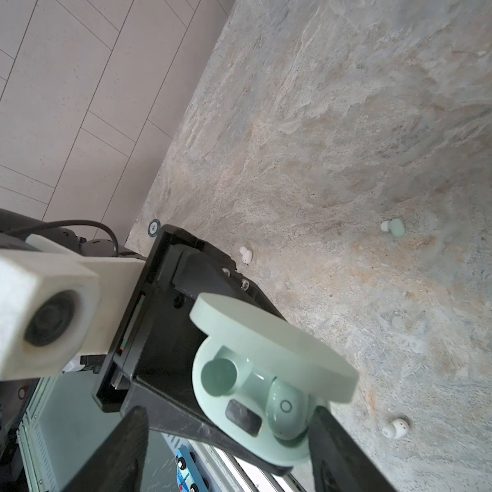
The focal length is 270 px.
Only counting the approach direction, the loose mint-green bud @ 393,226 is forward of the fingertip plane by 25.5cm.
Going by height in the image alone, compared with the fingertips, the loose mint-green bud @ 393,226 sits higher.
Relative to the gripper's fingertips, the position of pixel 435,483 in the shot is lower.
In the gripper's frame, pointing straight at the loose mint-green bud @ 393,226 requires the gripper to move down.
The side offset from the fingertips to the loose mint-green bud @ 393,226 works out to 21.2cm to the right.
